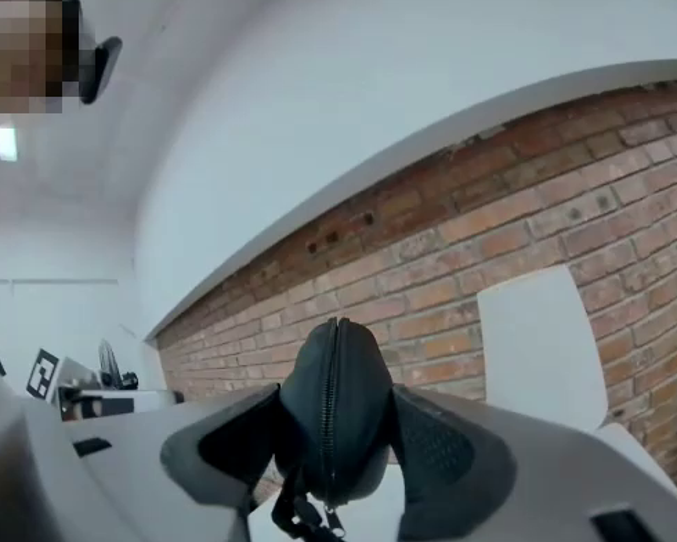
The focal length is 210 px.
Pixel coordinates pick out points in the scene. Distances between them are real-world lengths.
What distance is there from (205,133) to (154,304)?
1.273m

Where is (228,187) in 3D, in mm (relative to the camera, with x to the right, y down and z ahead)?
(-382, -296, 658)

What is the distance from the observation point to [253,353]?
30.41 inches

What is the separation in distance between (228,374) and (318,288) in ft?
2.337

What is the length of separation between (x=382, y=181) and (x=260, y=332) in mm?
664

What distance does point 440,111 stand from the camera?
0.311 m

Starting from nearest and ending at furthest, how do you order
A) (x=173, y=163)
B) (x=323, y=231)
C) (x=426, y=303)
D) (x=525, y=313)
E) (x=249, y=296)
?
(x=525, y=313) → (x=426, y=303) → (x=323, y=231) → (x=249, y=296) → (x=173, y=163)

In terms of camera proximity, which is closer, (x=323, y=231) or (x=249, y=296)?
(x=323, y=231)

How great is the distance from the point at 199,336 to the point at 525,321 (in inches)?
55.02

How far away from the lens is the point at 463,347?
39.9 cm

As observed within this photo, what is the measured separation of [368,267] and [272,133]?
1.580 ft

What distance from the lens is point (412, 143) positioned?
363mm

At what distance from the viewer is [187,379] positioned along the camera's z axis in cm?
123.2

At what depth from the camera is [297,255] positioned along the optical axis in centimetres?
65.8

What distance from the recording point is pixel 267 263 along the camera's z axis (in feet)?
2.416

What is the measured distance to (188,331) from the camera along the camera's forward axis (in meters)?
1.167

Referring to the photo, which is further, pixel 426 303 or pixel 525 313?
pixel 426 303

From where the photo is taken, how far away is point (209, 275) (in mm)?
719

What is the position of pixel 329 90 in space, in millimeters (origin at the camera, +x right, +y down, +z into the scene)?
(-22, -463, 446)

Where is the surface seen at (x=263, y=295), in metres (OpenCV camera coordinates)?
(-0.280, 0.089, 0.746)

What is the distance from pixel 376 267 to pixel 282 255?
1.111 ft

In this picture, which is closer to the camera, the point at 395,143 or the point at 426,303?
the point at 395,143

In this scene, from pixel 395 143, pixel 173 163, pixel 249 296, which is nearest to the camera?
pixel 395 143
